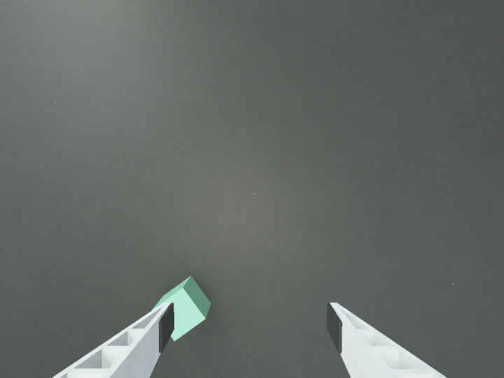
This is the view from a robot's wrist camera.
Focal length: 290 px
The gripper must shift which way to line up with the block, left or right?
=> left
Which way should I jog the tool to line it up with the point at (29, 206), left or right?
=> left
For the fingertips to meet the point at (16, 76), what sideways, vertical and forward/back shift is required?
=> 22.6 centimetres left / 16.2 centimetres up / 15.4 centimetres forward
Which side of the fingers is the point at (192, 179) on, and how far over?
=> 5.7 centimetres left
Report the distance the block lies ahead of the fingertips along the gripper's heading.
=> 11.6 centimetres
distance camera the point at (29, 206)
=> 28.5 centimetres
